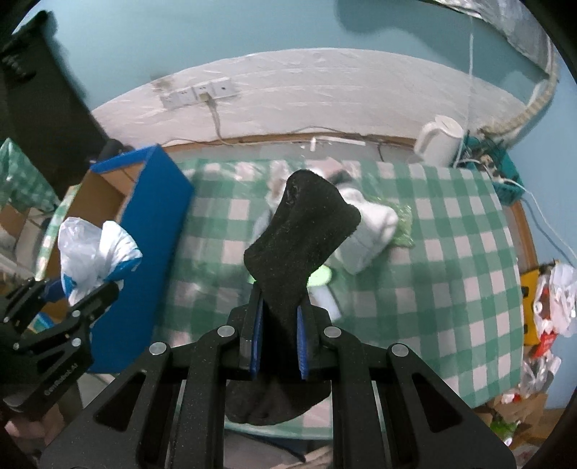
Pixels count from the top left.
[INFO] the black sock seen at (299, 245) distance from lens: 112 millimeters
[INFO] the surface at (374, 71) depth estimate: 565 millimeters
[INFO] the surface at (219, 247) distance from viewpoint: 316 millimeters
